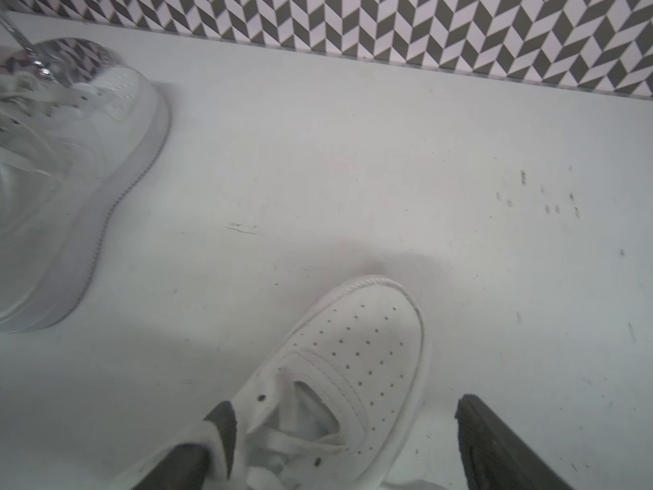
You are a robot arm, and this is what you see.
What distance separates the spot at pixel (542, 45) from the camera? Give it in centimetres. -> About 36.7 centimetres
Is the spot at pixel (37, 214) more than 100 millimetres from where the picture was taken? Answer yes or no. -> Yes
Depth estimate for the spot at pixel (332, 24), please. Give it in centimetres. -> About 39.3 centimetres
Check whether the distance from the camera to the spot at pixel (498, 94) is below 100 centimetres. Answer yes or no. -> Yes
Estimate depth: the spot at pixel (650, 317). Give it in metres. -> About 0.247 metres
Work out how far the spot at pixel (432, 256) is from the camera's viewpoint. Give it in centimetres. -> About 26.9 centimetres
